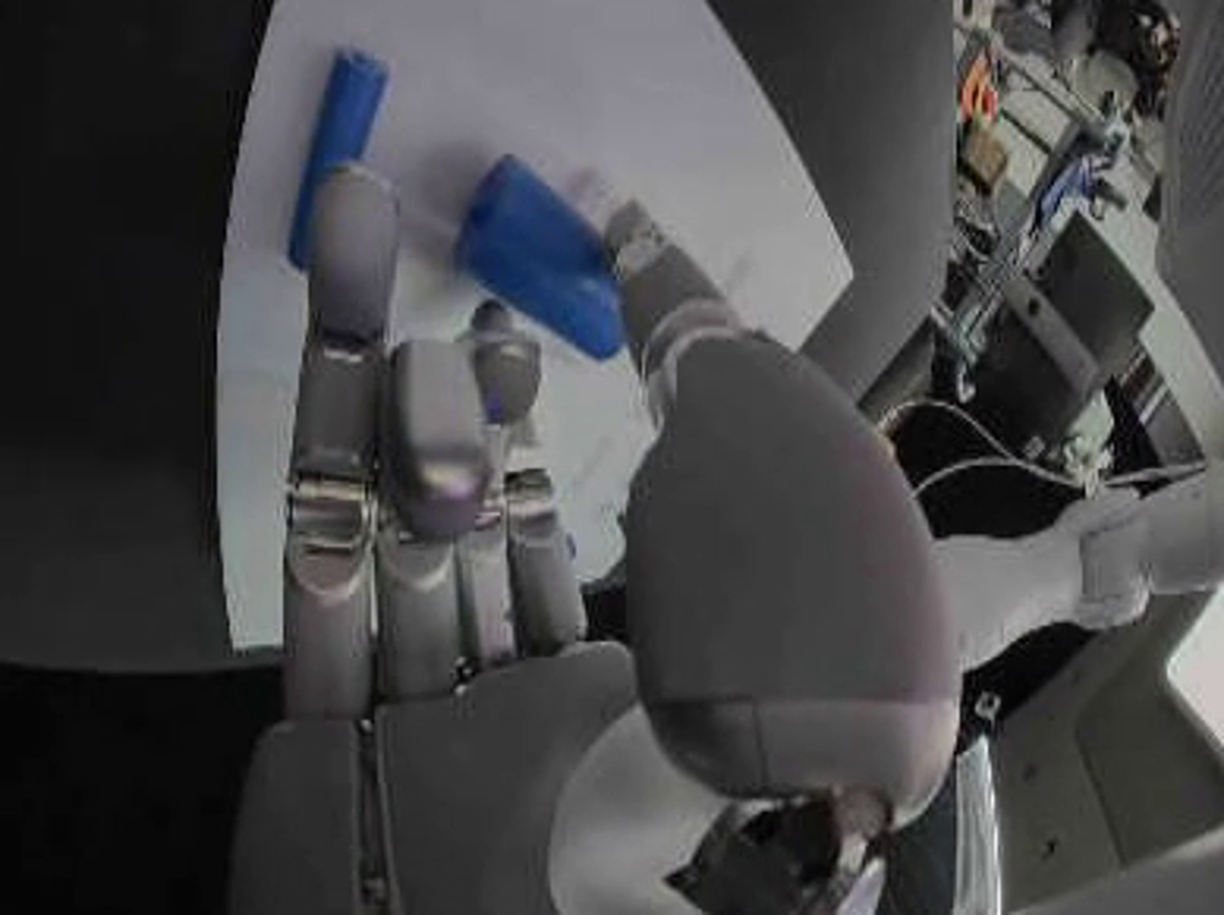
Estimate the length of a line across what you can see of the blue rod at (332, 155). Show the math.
Physical span ≈ 4.8 cm
Edge pixels: (295, 266), (366, 54)
Span in pixels = √((366 - 295)² + (266 - 54)²) = 224 px
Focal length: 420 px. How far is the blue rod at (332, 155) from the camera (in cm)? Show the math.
Depth = focal length · physical span / span in pixels = 420 · 4.8 / 224 = 9.0 cm
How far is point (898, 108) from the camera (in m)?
0.204
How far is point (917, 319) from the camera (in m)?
0.546
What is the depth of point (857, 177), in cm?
23.0
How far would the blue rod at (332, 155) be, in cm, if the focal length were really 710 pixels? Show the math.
Depth = focal length · physical span / span in pixels = 710 · 4.8 / 224 = 15.2 cm
